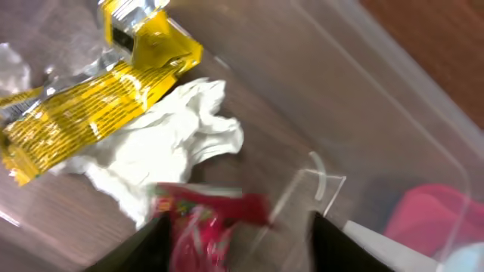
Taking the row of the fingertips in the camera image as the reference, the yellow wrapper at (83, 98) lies above it.
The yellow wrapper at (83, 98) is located 0.101 m from the end effector's fingertips.
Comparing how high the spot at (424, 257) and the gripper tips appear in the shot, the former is lower.
